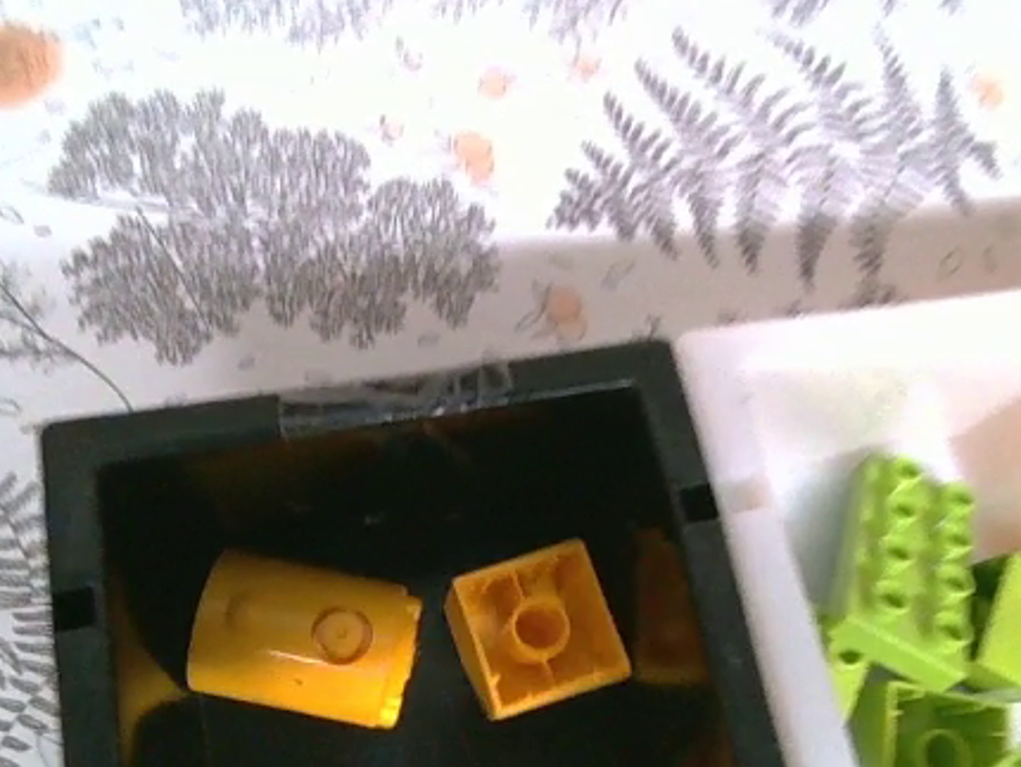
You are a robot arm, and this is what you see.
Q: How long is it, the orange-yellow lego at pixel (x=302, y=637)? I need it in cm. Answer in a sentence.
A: Along its longest axis, the orange-yellow lego at pixel (x=302, y=637) measures 5.0 cm.
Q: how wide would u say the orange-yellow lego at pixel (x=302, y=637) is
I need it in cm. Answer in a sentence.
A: A gripper closing on the orange-yellow lego at pixel (x=302, y=637) needs an opening of about 3.3 cm.
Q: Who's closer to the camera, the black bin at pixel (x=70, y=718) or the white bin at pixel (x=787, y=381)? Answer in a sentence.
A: Comparing how far the black bin at pixel (x=70, y=718) and the white bin at pixel (x=787, y=381) are from the camera, the nearer is the black bin.
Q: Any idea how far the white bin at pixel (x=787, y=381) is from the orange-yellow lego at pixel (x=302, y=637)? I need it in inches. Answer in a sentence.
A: The real-world distance between the white bin at pixel (x=787, y=381) and the orange-yellow lego at pixel (x=302, y=637) is approximately 4.7 in.
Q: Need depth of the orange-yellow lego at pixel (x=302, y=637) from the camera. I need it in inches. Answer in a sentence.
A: Measured from the camera, the orange-yellow lego at pixel (x=302, y=637) is 8.2 in away.
